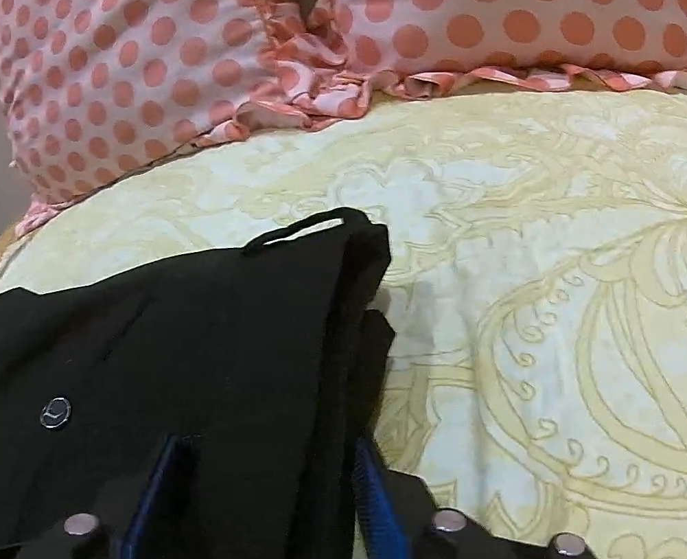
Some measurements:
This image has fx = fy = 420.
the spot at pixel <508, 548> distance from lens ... 2.6 inches.
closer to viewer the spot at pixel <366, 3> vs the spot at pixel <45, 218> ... The spot at pixel <366, 3>.
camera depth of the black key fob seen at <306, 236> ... No black key fob in this image.
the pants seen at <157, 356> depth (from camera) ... 5.0 inches.
